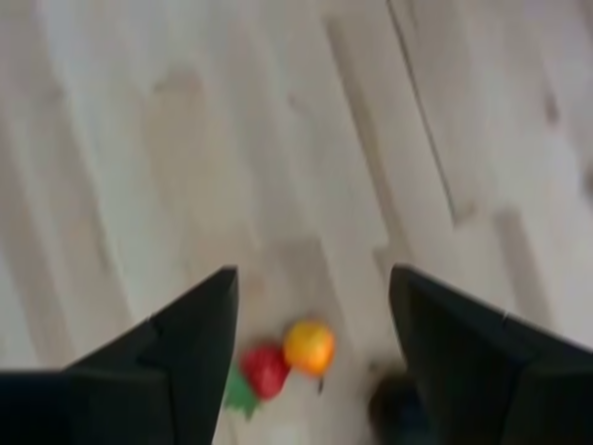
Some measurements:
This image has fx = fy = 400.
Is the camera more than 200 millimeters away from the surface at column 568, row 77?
yes
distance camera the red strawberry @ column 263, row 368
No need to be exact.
239 millimeters
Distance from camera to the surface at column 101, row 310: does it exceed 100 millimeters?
yes
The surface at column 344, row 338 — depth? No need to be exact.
264 millimeters
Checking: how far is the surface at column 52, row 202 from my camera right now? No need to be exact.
259 millimeters
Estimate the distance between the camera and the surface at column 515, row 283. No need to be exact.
266 millimeters
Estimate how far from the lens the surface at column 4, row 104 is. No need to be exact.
258 millimeters
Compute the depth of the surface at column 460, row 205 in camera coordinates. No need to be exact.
265 millimeters
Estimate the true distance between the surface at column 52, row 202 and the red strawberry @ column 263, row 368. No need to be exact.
175 millimeters
